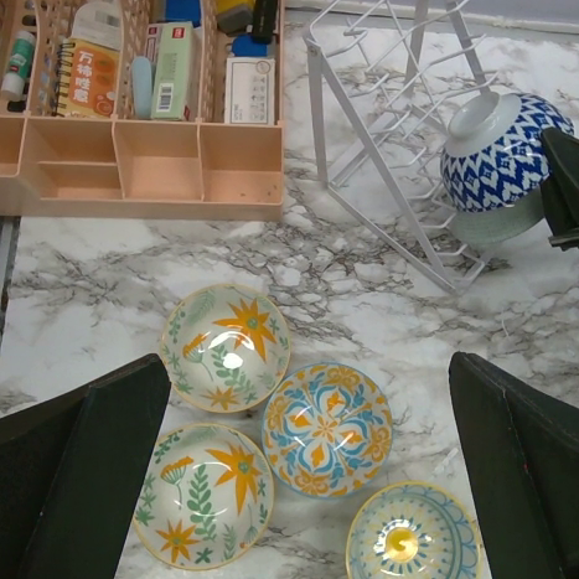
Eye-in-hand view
[request] What is the separation between the fingertips and the teal bowl @ (414, 541)?
[reply] 395 millimeters
[request] What's the depth of the rack @ (31, 163) in this frame?
[reply] 462 millimeters
[request] Does the rack @ (31, 163) lie left or right of the jaws?
[reply] left
